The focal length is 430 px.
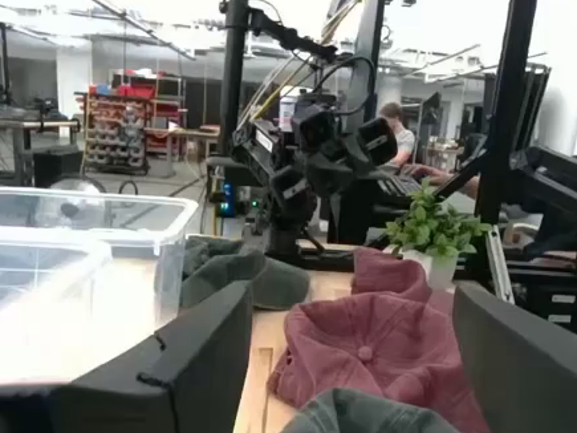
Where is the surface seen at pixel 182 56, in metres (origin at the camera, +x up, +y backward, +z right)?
(1.623, -4.481, -1.069)

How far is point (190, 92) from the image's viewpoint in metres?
4.486

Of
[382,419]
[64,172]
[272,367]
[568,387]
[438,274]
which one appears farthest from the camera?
[64,172]

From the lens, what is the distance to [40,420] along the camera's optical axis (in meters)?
0.037

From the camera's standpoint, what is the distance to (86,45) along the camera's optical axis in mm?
4494

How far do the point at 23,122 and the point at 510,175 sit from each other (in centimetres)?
410.3

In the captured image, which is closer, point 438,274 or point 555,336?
point 555,336

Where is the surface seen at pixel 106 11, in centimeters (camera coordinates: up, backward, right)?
(201.7, -438.6, -178.0)

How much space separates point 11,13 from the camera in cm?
443.1

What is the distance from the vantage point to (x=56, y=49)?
4519mm

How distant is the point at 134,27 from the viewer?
173.87 inches

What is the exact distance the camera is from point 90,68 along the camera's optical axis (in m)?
4.531

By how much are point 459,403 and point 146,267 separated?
0.311 metres

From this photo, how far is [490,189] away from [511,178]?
1.73 inches

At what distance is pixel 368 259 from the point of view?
0.612 m

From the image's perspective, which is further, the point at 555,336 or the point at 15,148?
the point at 15,148

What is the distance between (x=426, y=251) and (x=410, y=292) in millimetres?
120

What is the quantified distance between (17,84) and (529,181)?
5.061 metres

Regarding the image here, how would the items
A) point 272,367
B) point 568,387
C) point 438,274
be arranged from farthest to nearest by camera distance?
1. point 438,274
2. point 272,367
3. point 568,387

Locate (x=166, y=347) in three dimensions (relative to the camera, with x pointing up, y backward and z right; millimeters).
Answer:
(-21, -71, -20)

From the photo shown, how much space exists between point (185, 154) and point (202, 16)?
1.373 metres

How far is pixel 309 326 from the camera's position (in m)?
0.453

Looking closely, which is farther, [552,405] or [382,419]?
[382,419]
